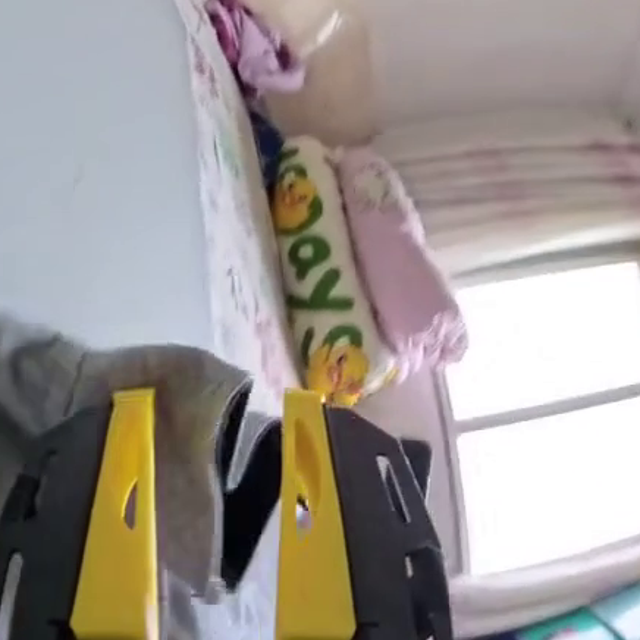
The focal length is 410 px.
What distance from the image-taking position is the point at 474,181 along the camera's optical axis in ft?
7.409

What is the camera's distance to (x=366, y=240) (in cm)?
149.5

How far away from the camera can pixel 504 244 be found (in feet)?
7.044

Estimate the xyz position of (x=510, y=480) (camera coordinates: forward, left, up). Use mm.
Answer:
(2013, -1051, -798)

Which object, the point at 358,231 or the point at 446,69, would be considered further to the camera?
the point at 446,69

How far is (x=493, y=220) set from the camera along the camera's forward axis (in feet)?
7.106

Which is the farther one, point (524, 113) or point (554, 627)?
point (524, 113)

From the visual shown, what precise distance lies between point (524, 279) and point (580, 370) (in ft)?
2.029

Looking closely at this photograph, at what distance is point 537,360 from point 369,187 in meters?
1.434

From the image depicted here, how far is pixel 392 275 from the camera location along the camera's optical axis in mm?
1431

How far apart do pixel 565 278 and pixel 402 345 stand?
1656 millimetres

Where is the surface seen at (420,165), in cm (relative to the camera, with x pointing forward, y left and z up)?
(232.8, -60.1, 89.0)

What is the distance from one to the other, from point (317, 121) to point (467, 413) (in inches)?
70.44

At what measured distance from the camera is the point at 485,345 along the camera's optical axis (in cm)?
230.6

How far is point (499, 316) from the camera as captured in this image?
93.00 inches

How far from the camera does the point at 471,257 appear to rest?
218.5cm

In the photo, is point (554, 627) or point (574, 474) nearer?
point (554, 627)

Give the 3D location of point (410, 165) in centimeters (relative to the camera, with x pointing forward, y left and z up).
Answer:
(233.7, -54.3, 89.0)

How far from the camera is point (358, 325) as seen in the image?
139.3 cm

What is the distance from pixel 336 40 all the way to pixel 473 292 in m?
1.544

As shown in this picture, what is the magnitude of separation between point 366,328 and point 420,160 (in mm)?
1410
